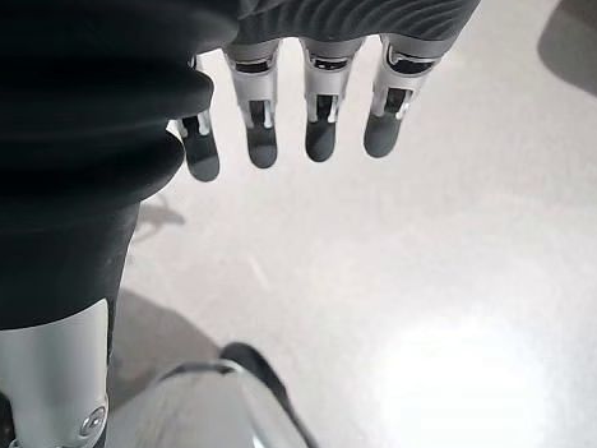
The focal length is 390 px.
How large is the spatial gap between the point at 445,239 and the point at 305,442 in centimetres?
36.4

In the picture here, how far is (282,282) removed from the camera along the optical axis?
2.026 feet

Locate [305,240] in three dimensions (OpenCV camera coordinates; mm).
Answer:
(10, 27, 633)

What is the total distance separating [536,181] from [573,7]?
1.177 feet

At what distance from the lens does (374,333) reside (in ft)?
1.95

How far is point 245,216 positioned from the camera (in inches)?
25.43

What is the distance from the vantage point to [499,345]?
1.927 ft

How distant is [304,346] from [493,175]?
0.41 meters

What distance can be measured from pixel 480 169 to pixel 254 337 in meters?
0.45

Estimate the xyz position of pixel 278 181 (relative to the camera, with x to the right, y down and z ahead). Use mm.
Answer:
(-34, -71, 659)

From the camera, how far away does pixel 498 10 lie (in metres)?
0.72

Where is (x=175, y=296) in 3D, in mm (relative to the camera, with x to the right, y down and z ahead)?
(-193, 114, 617)

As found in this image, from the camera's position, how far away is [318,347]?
1.940ft

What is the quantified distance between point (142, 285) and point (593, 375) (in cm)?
68.2

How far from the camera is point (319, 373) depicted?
1.907 ft

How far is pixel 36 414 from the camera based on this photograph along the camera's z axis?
62mm

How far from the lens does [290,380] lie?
1.900ft

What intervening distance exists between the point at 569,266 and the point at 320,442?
455 mm
